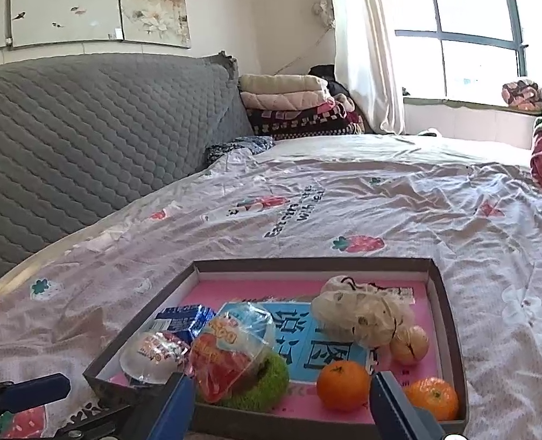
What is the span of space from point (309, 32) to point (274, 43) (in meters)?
0.323

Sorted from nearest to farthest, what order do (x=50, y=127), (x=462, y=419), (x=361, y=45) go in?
(x=462, y=419), (x=50, y=127), (x=361, y=45)

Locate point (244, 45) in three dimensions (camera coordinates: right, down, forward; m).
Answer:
(-0.230, -1.469, 2.481)

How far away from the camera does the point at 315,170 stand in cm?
90.0

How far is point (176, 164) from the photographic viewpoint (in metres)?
1.281

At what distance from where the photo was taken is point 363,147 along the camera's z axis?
4.373ft

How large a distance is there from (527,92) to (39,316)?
10.806 ft

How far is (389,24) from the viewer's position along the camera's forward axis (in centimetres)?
223.6

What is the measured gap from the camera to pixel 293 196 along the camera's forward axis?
0.710 m

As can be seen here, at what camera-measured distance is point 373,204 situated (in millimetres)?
617

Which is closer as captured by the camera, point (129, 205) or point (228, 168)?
point (129, 205)

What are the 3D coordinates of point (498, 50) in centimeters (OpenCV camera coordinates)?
(225.7, -193.8, 250.7)

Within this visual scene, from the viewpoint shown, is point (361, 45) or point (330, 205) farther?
point (361, 45)

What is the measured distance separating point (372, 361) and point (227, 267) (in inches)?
9.25

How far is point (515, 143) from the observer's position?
2282 mm

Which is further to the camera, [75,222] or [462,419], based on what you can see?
[75,222]

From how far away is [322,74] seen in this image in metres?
2.592

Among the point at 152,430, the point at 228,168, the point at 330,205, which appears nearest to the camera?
the point at 152,430

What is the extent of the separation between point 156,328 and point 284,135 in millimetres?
1816

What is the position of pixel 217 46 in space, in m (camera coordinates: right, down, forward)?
(-0.378, -1.259, 2.112)

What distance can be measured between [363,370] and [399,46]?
3.534 m

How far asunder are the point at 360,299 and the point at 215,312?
0.609ft

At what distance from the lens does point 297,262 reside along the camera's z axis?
0.394 meters
